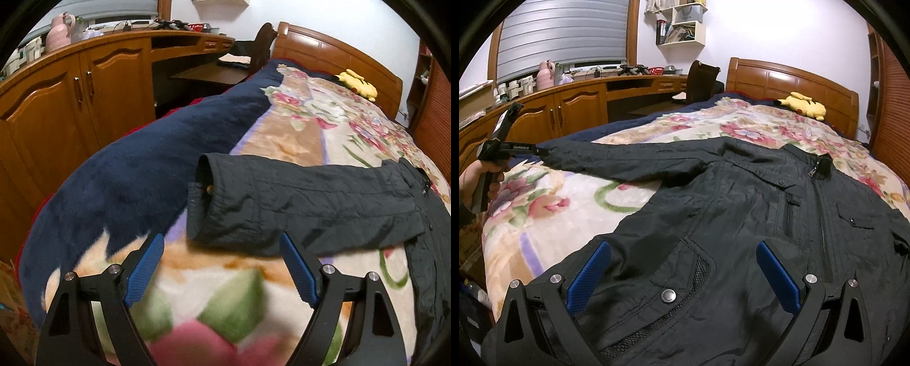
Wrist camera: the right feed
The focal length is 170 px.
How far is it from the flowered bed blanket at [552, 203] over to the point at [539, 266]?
The distance from the flowered bed blanket at [552, 203] to the point at [539, 266] is 0.124 m.
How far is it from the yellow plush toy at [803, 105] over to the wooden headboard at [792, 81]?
The distance from the yellow plush toy at [803, 105] to the wooden headboard at [792, 81] is 0.328 m.
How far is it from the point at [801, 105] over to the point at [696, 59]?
The distance from the point at [801, 105] to the point at [696, 59] is 1.258 m.
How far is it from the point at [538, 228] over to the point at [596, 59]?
The distance from the point at [538, 228] to the point at [596, 59] is 1.646 m.
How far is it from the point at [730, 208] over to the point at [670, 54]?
The distance from the point at [730, 208] to the point at [670, 54] is 2.264 m.
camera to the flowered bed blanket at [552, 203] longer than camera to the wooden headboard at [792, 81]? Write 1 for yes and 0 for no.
0
